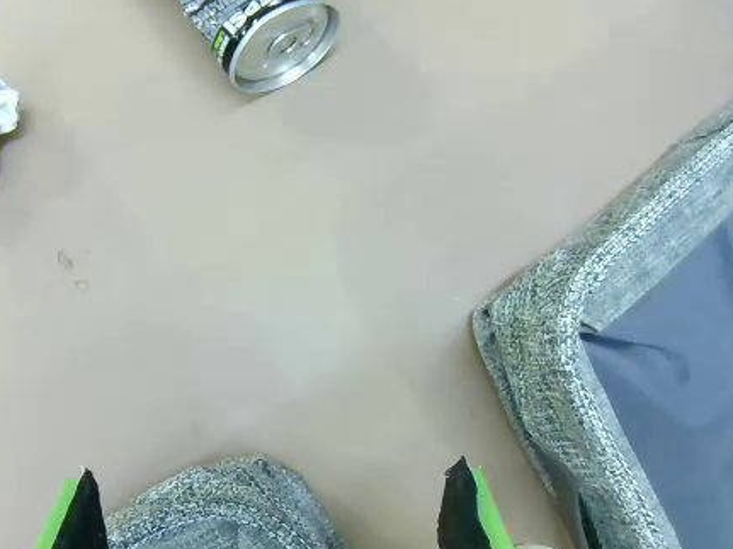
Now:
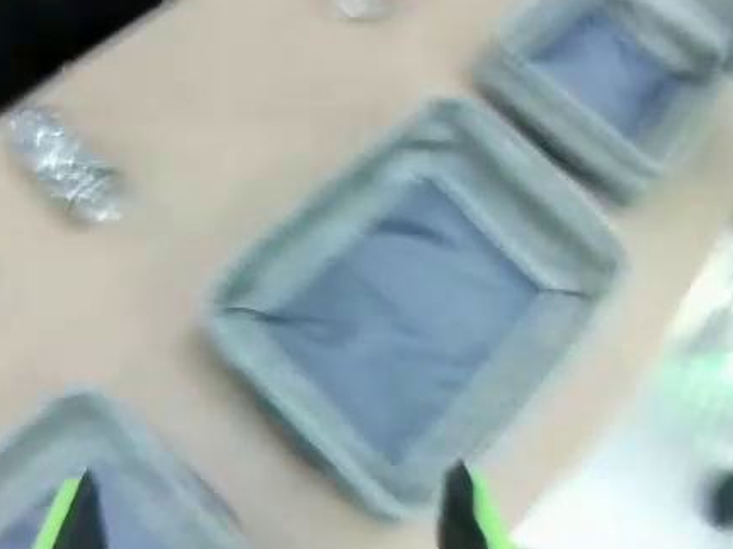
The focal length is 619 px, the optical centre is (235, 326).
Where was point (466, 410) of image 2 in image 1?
out of view
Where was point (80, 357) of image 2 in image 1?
[223, 354]
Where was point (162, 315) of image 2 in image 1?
[399, 290]
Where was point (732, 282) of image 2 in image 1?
out of view
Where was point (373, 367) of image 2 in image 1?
out of view
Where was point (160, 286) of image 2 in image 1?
[401, 228]
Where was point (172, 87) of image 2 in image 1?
out of view
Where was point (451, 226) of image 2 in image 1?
out of view
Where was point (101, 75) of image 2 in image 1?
out of view
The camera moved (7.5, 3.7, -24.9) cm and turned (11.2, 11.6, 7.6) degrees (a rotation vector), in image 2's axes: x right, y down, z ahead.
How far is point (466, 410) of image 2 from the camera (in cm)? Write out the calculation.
In image 1: out of view, so can't triangulate
Depth by eye ≈ 46.5 cm
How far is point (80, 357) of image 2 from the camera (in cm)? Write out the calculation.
In image 1: (223, 354)
Lens distortion: small
Without the rotation = (223, 354) rotated by (-11.2, -11.6, -7.6) degrees = (106, 490)
Disparity in y = 490 − 357 = 133 px
Pixels from centre = 490 − 326 = 164 px
Depth = (focal length × move down − pixels from centre × move ahead) ÷ disparity = (619 × 3.7 − 164 × (-24.9)) ÷ 133 = (2290.3 − (-4083.6)) ÷ 133 = 6373.9 ÷ 133 = 47.9 cm
